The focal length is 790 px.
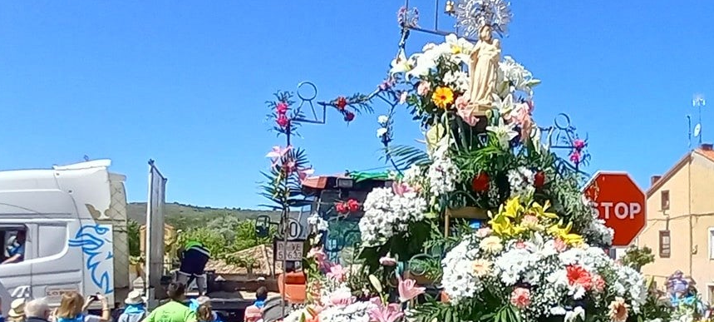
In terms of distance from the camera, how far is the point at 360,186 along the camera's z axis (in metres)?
14.6

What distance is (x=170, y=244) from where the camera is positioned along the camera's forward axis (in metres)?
27.0

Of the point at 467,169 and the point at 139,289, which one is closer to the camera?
the point at 467,169

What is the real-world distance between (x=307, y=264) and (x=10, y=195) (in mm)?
11066

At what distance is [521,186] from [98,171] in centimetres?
1205

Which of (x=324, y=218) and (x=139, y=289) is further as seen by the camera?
(x=139, y=289)

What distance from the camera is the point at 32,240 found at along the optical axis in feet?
49.4

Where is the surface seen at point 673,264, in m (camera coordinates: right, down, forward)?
(13.59, 4.39, 31.84)

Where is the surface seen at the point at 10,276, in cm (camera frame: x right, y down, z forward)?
(-563, 199, 1466)

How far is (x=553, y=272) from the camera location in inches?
162

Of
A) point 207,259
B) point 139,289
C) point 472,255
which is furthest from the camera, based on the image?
point 207,259

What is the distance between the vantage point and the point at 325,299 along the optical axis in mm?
4347

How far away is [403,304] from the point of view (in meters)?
4.62

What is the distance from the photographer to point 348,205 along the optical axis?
565 centimetres

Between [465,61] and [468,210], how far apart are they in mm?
1087

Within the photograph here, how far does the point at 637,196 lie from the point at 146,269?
10181 mm

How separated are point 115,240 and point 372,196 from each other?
11.8 m

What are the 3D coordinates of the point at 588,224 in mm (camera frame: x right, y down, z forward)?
(1572, 422, 5142)

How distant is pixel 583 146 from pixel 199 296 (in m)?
9.38

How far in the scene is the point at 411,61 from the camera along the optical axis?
18.5 feet

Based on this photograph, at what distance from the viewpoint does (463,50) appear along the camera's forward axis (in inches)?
217

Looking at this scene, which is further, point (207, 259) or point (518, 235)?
point (207, 259)

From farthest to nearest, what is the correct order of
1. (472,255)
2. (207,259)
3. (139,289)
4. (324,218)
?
(207,259) > (139,289) > (324,218) > (472,255)
